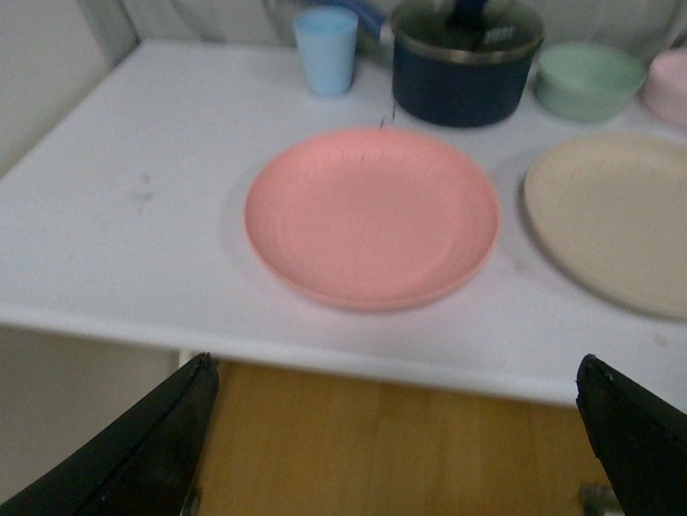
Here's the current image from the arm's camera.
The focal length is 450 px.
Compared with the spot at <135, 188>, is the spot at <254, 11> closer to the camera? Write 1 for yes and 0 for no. 0
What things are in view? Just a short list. Plates, cup, pot, bowls, white surface, gripper
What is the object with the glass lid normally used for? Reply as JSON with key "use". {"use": "cooking food"}
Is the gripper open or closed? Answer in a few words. It is open.
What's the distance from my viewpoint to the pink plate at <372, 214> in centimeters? Approximately 42.5 centimeters.
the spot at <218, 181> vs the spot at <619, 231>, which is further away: The spot at <218, 181>.
